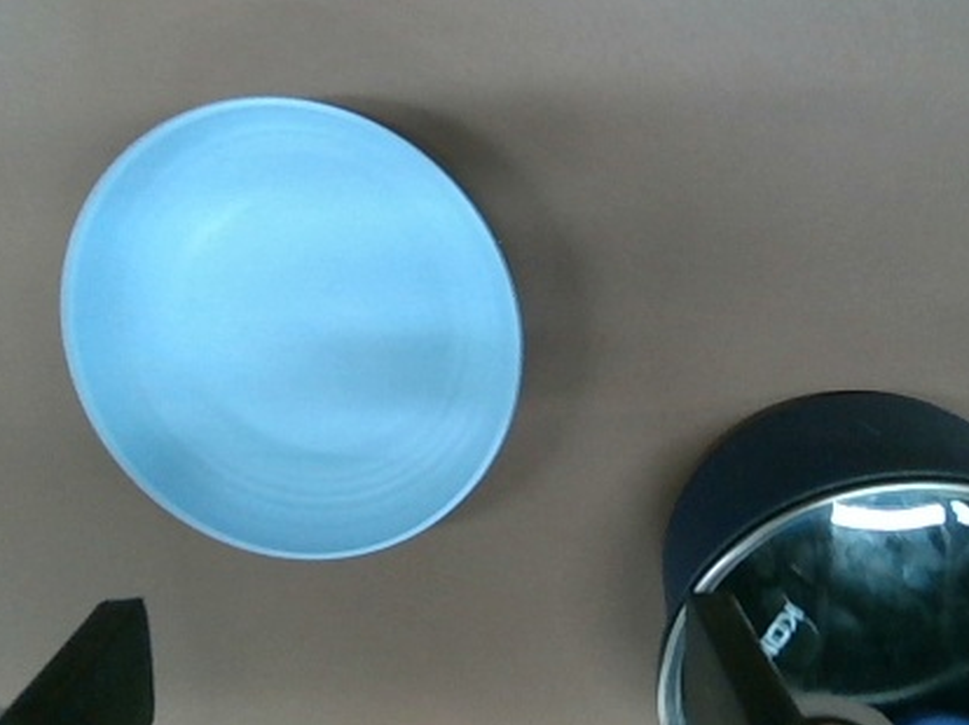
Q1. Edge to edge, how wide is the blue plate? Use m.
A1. approx. 0.200m

